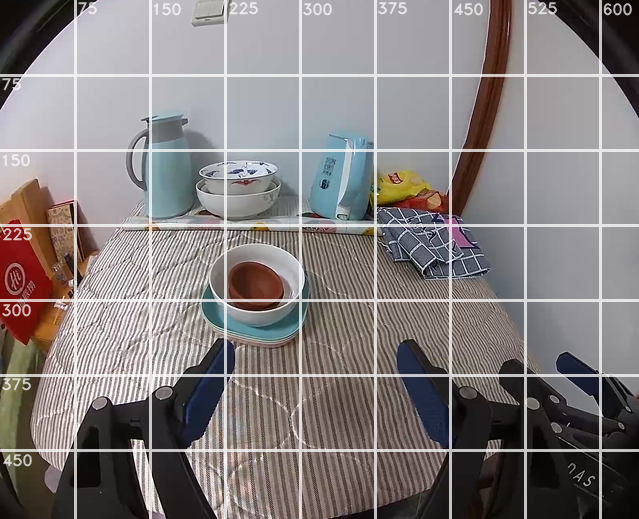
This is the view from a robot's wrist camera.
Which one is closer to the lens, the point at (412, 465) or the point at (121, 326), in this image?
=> The point at (412, 465) is nearer the lens.
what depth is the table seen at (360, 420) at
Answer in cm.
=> It's roughly 24.4 cm from the lens.
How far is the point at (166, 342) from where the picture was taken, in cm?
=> Roughly 27.5 cm from the viewpoint.
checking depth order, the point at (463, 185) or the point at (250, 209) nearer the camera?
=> Going with the point at (250, 209).
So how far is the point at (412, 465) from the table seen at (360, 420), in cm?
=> The distance is about 9.0 cm.
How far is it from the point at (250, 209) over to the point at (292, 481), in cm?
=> The distance is about 46.8 cm.
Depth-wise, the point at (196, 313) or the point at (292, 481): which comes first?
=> It's the point at (292, 481).
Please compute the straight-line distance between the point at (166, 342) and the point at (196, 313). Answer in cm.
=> Around 6.6 cm, point to point.
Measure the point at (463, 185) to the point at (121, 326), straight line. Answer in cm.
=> Close to 96.0 cm.
